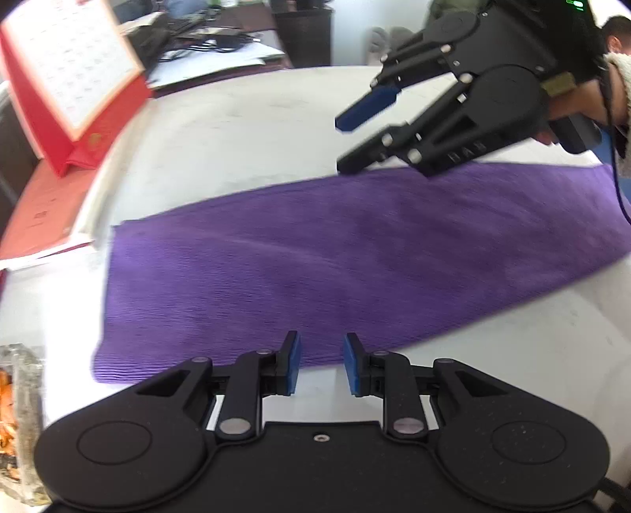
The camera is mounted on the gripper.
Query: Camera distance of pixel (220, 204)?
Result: 23.6 cm
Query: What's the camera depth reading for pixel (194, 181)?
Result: 25.8 cm
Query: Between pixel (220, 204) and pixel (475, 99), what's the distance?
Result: 20.7 cm
